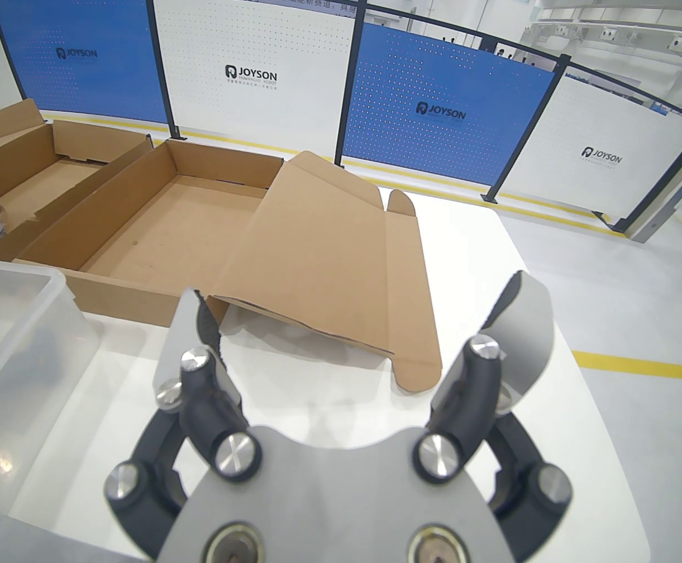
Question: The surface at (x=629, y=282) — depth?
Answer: About 187 cm

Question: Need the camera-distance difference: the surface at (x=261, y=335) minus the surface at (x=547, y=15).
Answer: About -197 cm

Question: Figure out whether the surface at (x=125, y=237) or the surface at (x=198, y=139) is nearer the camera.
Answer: The surface at (x=125, y=237)

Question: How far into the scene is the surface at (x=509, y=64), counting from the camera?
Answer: About 173 cm

